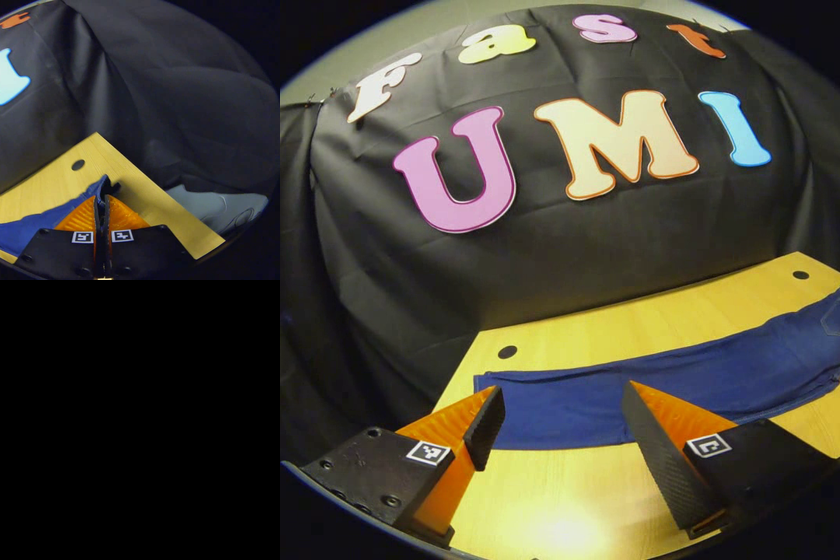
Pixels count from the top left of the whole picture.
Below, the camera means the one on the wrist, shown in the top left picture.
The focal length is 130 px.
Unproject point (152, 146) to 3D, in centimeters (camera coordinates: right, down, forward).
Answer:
(7.9, 4.6, 75.6)

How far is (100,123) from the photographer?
0.53m

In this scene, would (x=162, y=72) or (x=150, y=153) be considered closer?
(x=162, y=72)

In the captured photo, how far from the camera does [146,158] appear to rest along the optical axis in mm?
778

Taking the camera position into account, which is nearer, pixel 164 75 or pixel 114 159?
pixel 114 159

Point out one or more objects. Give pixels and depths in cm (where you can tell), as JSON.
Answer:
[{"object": "waist", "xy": [102, 184]}, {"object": "grey floor", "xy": [213, 210]}, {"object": "table", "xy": [54, 182], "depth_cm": 30.3}, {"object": "jeans", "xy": [23, 231]}]

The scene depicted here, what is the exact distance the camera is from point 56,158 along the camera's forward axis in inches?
16.73

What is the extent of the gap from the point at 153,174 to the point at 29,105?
776mm

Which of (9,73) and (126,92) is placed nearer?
(9,73)

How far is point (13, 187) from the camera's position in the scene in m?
0.30

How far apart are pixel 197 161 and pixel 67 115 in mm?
689

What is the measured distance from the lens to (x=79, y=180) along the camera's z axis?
299mm

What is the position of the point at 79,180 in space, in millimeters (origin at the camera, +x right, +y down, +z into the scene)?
(-161, 130, 297)

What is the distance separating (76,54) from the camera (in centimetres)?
34.3

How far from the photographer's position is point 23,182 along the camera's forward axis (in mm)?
325

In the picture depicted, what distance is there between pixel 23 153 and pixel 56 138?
15.8 centimetres

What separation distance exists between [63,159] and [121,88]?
447mm

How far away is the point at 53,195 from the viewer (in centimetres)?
26.1
